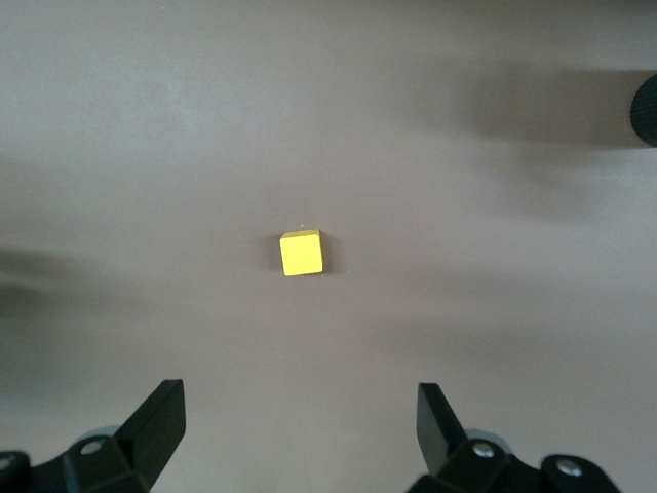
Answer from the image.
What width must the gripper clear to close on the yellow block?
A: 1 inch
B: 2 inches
B: 2 inches
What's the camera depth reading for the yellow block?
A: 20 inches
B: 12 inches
A: 20 inches
